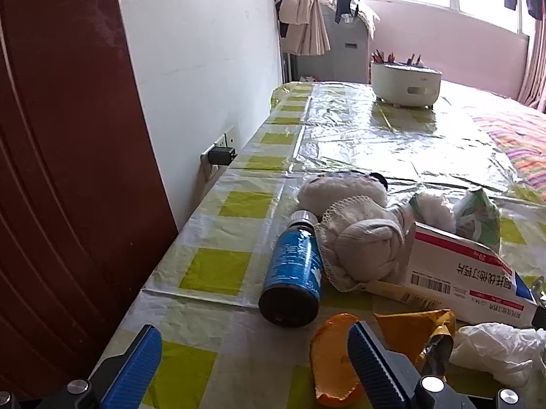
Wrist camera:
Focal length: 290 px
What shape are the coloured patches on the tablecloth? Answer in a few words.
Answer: Squares, in a checked pattern
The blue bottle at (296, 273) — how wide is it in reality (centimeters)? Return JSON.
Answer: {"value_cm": 3.8}
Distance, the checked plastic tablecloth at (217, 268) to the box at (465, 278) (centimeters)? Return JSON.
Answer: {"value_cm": 21.3}
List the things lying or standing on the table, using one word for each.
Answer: Bottle, gauze, box, peel, wrapper, tissue, cooker
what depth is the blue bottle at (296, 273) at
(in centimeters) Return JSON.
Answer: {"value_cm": 19.3}
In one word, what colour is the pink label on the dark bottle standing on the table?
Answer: Blue
